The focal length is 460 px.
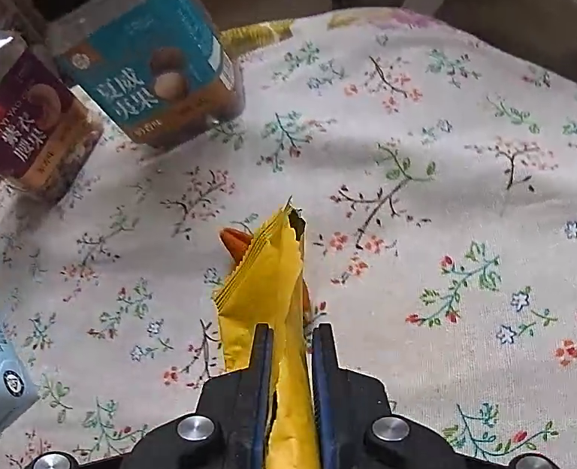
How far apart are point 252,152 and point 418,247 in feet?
0.429

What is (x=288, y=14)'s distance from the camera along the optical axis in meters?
0.904

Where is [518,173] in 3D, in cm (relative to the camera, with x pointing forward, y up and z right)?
(21.9, 3.1, 11.9)

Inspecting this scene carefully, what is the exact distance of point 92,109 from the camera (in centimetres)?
42.6

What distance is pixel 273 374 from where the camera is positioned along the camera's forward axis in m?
0.099

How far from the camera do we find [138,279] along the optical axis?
28.9 centimetres

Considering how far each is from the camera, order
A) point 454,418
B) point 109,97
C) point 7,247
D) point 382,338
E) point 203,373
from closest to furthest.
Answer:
point 454,418 → point 382,338 → point 203,373 → point 109,97 → point 7,247

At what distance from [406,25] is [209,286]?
0.810 feet

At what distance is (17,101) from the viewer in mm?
318

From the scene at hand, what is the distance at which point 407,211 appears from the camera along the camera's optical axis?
0.242m

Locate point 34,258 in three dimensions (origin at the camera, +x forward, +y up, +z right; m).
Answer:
(0.347, -0.020, -0.213)

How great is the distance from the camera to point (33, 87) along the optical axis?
12.91 inches

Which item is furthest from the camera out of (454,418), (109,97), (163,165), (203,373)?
(163,165)

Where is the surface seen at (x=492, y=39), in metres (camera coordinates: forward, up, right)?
(0.644, 0.311, 0.325)

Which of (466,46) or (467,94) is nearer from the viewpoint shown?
(467,94)

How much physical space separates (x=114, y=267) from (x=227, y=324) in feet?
0.542

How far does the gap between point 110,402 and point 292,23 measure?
12.62 inches

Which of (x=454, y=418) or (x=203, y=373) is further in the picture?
(x=203, y=373)

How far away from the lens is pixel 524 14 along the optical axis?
65.0 centimetres

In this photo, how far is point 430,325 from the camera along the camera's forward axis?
0.206 meters

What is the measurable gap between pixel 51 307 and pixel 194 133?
0.169 m

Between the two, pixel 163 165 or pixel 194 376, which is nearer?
pixel 194 376

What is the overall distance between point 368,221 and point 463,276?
0.199 feet
